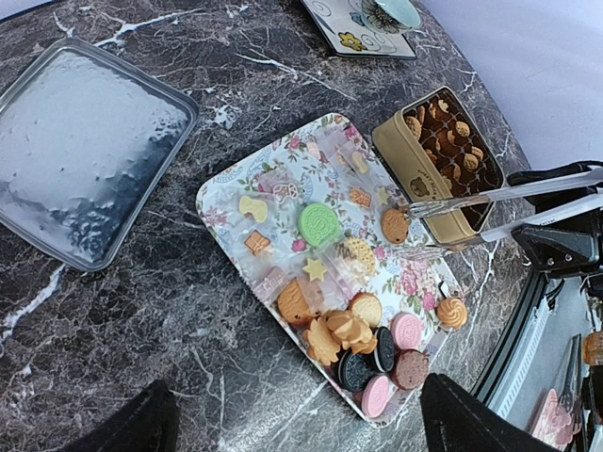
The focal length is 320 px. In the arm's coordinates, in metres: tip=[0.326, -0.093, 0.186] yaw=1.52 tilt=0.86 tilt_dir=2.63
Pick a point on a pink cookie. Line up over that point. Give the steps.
Pink cookie: pixel (375, 395)
Going straight down, the gripper lands at: (201, 357)
Gap right in the image ≈ 0.161 m
Gap up in the image ≈ -0.044 m
Image right, in the arm's axes = (cos(yaw), sin(yaw)) = (cos(1.52), sin(1.52)) = (0.051, 0.999)
Image up, in the arm's axes = (-sin(yaw), cos(yaw)) = (-0.999, 0.051)
Move = gap right × image right + gap up × image up = 0.161 × (0.051, 0.999) + (-0.044) × (-0.999, 0.051) = (0.052, 0.159) m
Target = tip + move = (0.326, -0.093) + (0.052, 0.159) = (0.378, 0.066) m
Distance to move = √(0.052² + 0.159²) = 0.167 m
Lined up to begin with (within 0.02 m)? 0.167 ≥ 0.02, so no
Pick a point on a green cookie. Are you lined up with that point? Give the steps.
Green cookie: pixel (317, 221)
Going straight down, the gripper lands at: (201, 357)
Gap right in the image ≈ 0.101 m
Gap up in the image ≈ 0.125 m
Image right, in the arm's axes = (cos(yaw), sin(yaw)) = (cos(1.52), sin(1.52)) = (0.051, 0.999)
Image up, in the arm's axes = (-sin(yaw), cos(yaw)) = (-0.999, 0.051)
Move = gap right × image right + gap up × image up = 0.101 × (0.051, 0.999) + 0.125 × (-0.999, 0.051) = (-0.120, 0.107) m
Target = tip + move = (0.326, -0.093) + (-0.120, 0.107) = (0.206, 0.014) m
Distance to move = √((-0.120)² + 0.107²) = 0.161 m
Lined up (within 0.02 m)? 0.161 ≥ 0.02, so no
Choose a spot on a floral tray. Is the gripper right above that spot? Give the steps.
Floral tray: pixel (405, 286)
Going straight down, the gripper lands at: (201, 357)
Gap right in the image ≈ 0.222 m
Gap up in the image ≈ 0.068 m
Image right, in the arm's axes = (cos(yaw), sin(yaw)) = (cos(1.52), sin(1.52)) = (0.051, 0.999)
Image up, in the arm's axes = (-sin(yaw), cos(yaw)) = (-0.999, 0.051)
Move = gap right × image right + gap up × image up = 0.222 × (0.051, 0.999) + 0.068 × (-0.999, 0.051) = (-0.057, 0.225) m
Target = tip + move = (0.326, -0.093) + (-0.057, 0.225) = (0.269, 0.132) m
Distance to move = √((-0.057)² + 0.225²) = 0.232 m
Lined up (within 0.02 m)? 0.232 ≥ 0.02, so no
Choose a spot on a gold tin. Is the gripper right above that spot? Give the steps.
Gold tin: pixel (419, 174)
Going straight down, the gripper lands at: (201, 357)
Gap right in the image ≈ 0.235 m
Gap up in the image ≈ 0.198 m
Image right, in the arm's axes = (cos(yaw), sin(yaw)) = (cos(1.52), sin(1.52)) = (0.051, 0.999)
Image up, in the arm's axes = (-sin(yaw), cos(yaw)) = (-0.999, 0.051)
Move = gap right × image right + gap up × image up = 0.235 × (0.051, 0.999) + 0.198 × (-0.999, 0.051) = (-0.186, 0.245) m
Target = tip + move = (0.326, -0.093) + (-0.186, 0.245) = (0.140, 0.152) m
Distance to move = √((-0.186)² + 0.245²) = 0.308 m
Lined up (within 0.02 m)? 0.308 ≥ 0.02, so no
